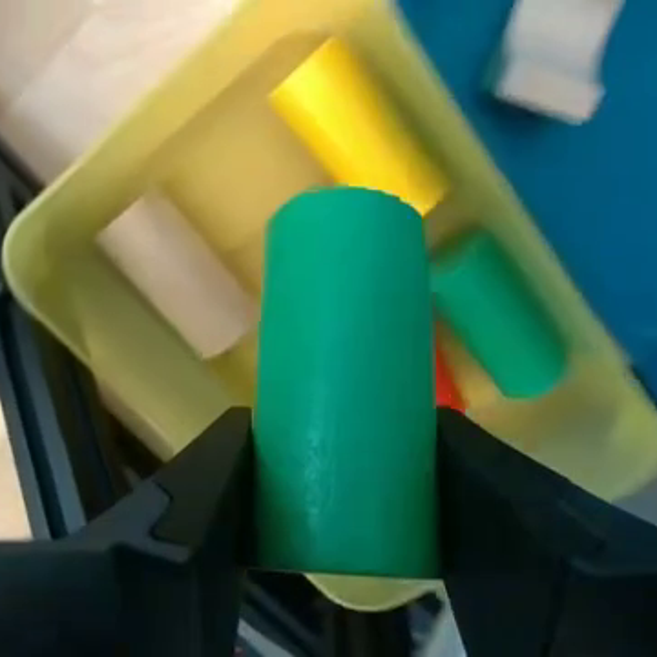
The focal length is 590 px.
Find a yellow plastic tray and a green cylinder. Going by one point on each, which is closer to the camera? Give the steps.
Yellow plastic tray: at (201, 145), depth ≈ 21.6 cm
Green cylinder: at (344, 417), depth ≈ 8.5 cm
Comparison: 8.5 < 21.6
Closer to the camera: green cylinder
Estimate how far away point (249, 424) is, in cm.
9.5
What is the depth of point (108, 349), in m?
0.20
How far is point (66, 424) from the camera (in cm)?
16.1
